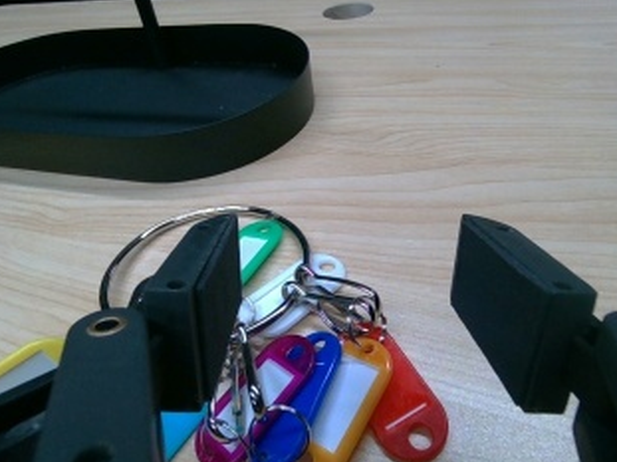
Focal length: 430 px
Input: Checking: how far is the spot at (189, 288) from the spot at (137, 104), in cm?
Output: They're about 28.4 cm apart.
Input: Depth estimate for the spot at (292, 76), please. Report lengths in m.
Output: I'd estimate 0.312 m.
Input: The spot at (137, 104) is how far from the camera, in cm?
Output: Its depth is about 31.6 cm.
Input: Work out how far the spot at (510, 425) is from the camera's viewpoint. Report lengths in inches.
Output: Around 4.9 in.
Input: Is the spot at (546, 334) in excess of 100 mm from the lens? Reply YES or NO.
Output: NO
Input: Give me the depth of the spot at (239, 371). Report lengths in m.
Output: Looks like 0.137 m.
